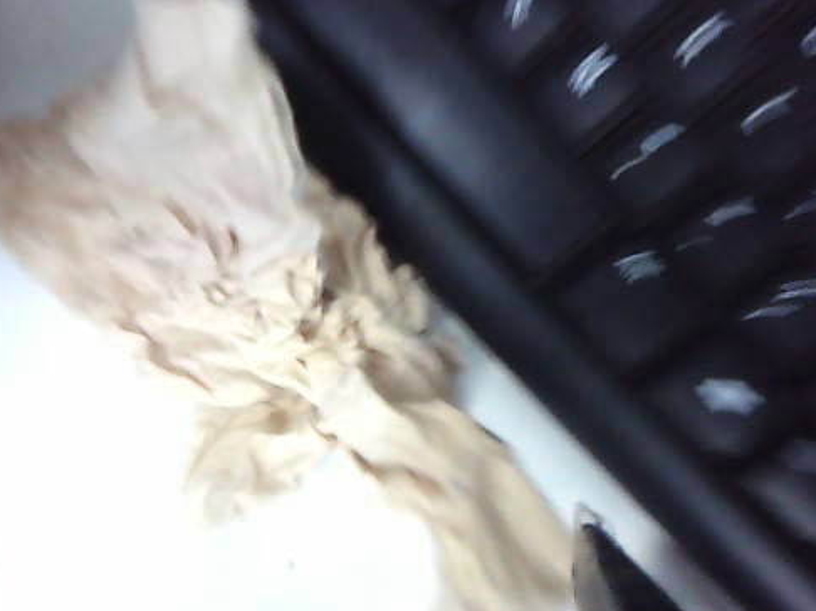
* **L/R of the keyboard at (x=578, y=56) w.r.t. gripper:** right
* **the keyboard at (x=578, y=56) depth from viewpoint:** 0.155 m
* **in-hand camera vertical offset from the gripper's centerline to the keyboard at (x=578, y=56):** 0.032 m up
